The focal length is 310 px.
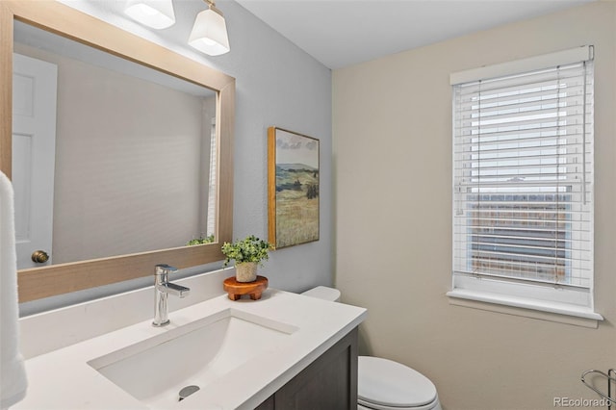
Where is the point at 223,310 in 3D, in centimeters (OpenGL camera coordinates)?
(-32, -39, -116)

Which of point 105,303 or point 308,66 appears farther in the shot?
point 308,66

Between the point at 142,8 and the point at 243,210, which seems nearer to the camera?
the point at 142,8

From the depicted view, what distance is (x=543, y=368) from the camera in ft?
5.08

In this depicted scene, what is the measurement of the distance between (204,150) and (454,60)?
1.50 meters

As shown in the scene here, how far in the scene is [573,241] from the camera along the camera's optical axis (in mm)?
1530

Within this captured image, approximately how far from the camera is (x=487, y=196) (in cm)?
175

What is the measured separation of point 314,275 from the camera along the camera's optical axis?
2.01 metres

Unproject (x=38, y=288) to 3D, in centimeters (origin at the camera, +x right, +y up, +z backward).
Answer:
(-71, -22, -83)

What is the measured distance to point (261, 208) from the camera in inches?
62.7

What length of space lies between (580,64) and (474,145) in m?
0.57

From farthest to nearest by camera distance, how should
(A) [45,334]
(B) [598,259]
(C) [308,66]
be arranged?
(C) [308,66] > (B) [598,259] > (A) [45,334]

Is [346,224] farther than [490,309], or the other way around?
[346,224]

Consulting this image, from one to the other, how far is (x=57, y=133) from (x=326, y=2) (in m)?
1.24

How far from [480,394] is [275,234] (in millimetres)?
1419

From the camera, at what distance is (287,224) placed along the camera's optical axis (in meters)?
1.72

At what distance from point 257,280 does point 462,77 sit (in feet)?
5.10

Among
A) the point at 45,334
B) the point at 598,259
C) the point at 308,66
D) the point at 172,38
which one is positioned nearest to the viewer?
the point at 45,334

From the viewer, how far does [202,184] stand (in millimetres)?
1274

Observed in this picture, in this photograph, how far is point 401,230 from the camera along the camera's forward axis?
6.41ft

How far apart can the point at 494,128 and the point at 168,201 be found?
5.55 ft

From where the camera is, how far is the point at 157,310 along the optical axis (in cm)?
103

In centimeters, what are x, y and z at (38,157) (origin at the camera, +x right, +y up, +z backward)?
(-73, 13, -84)
